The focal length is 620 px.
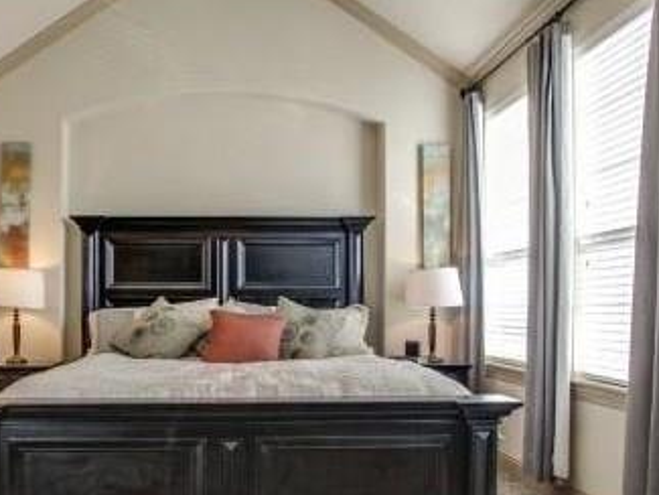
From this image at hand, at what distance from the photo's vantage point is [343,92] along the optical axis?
4.92 meters

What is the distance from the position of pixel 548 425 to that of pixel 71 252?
3.39m

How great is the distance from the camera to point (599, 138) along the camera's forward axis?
11.5 feet

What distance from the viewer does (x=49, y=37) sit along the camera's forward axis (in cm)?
454

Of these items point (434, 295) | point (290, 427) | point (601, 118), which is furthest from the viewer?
point (434, 295)

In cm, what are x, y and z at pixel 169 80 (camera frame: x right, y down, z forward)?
(-121, -125, 470)

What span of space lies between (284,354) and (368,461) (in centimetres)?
142

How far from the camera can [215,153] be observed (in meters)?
4.82

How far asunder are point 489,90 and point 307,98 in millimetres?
1283

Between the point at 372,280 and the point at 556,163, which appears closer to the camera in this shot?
the point at 556,163

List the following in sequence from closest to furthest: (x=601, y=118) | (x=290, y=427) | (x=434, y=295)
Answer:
1. (x=290, y=427)
2. (x=601, y=118)
3. (x=434, y=295)

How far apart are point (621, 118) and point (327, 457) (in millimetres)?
2179

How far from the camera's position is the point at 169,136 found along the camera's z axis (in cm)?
478

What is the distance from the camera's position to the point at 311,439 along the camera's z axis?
2.40 meters

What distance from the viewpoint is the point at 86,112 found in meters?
4.59

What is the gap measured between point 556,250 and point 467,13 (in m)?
1.78

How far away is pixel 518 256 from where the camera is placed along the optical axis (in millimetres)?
4326

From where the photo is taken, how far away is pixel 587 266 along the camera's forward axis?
11.6ft

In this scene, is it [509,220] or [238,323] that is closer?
[238,323]

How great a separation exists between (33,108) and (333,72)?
227 centimetres

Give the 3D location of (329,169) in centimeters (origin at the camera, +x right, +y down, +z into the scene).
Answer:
(-2, -59, 495)

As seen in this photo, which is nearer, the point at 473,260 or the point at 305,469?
the point at 305,469

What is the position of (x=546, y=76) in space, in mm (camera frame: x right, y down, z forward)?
(1149, -914, 3774)
